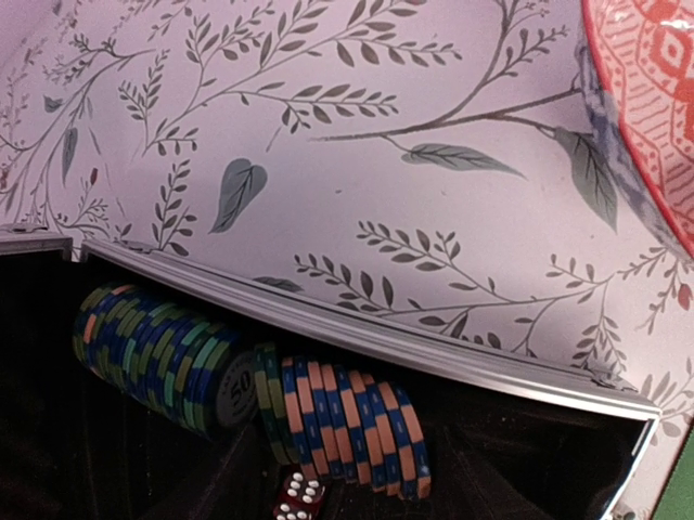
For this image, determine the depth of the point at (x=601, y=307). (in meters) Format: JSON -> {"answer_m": 0.107}
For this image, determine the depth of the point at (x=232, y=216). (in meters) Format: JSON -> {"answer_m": 0.136}
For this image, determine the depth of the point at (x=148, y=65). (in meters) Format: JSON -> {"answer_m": 0.145}
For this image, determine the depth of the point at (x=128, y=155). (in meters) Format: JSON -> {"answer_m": 0.148}
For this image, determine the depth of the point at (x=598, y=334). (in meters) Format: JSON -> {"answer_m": 0.107}
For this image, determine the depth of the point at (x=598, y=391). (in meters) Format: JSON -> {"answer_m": 0.082}
